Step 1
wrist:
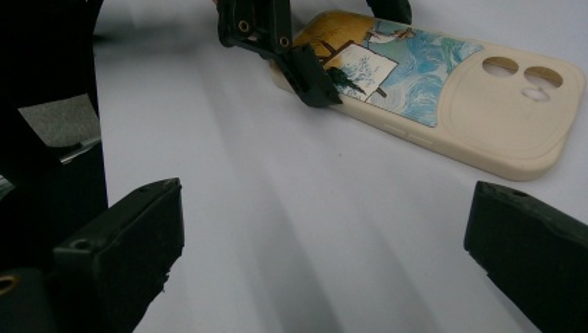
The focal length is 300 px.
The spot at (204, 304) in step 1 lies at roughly 0.14 m from the camera.
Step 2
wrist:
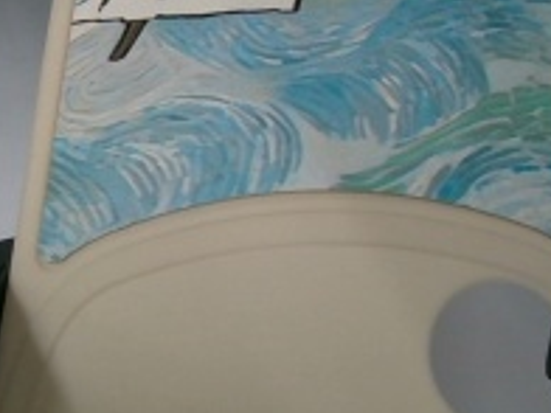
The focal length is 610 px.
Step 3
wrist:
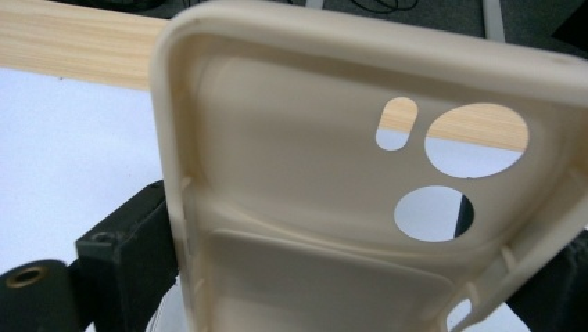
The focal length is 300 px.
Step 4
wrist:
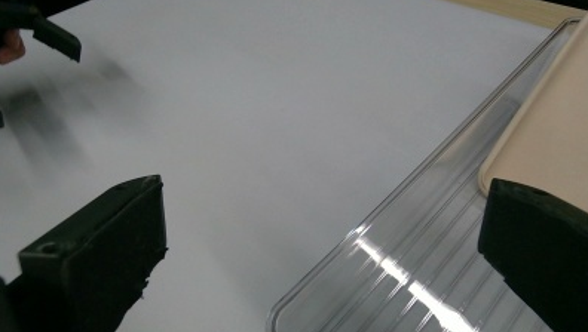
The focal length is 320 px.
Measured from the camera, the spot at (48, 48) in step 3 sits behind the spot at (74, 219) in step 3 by 0.07 m.
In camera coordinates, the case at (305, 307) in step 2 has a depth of 0.06 m.
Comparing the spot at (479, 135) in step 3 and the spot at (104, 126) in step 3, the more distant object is the spot at (479, 135) in step 3.
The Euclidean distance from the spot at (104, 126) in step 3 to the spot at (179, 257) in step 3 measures 0.17 m.
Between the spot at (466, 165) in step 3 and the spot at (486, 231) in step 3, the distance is 0.16 m.
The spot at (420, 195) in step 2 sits 0.07 m from the camera.
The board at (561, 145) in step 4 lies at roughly 0.19 m from the camera.
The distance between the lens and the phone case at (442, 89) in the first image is 0.16 m.
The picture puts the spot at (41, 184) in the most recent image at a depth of 0.27 m.
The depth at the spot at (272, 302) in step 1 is 0.13 m.
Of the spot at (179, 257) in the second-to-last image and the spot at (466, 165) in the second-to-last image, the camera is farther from the spot at (466, 165) in the second-to-last image.
